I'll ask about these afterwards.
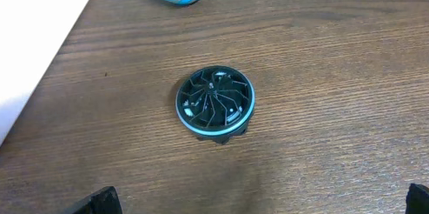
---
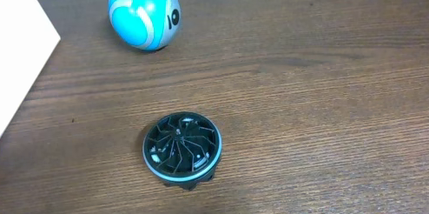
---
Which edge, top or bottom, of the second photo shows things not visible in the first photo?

top

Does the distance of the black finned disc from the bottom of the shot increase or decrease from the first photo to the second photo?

decrease

